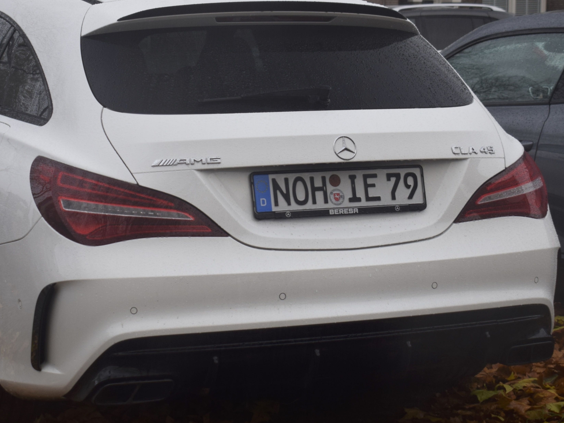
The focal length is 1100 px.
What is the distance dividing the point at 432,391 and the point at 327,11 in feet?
5.47

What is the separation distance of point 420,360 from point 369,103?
856 mm

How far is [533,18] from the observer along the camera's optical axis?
6.32 metres

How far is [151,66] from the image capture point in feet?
11.6

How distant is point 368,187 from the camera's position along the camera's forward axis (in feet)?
11.5

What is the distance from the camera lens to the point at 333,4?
3.86 metres

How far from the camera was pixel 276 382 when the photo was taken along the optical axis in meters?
3.42

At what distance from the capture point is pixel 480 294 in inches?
142

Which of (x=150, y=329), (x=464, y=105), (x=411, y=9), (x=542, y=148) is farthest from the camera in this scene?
(x=411, y=9)

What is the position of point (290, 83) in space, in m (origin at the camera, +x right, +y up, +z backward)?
(0.03, 0.42, -3.61)

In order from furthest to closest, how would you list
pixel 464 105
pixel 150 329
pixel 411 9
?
pixel 411 9 > pixel 464 105 > pixel 150 329

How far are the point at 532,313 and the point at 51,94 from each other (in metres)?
1.76

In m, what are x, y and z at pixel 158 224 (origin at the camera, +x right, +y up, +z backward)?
(-0.37, -0.04, -3.26)

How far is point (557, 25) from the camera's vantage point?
607 centimetres

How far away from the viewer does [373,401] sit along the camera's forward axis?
444cm

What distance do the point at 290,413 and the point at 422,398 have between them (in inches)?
23.0

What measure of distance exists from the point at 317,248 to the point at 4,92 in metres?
1.45

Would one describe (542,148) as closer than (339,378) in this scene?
No

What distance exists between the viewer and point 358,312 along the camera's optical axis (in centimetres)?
339

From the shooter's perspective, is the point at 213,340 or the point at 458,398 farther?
the point at 458,398

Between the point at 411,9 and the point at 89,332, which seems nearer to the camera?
the point at 89,332

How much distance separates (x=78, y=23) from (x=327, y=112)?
912 millimetres

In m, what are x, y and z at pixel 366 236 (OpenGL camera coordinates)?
(0.26, -0.08, -3.47)
